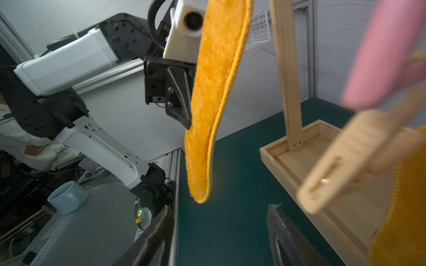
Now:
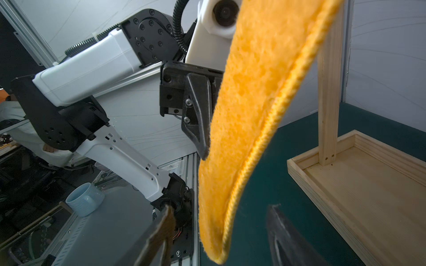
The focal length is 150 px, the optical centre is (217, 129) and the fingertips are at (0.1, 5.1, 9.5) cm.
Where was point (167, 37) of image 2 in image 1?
[140, 36]
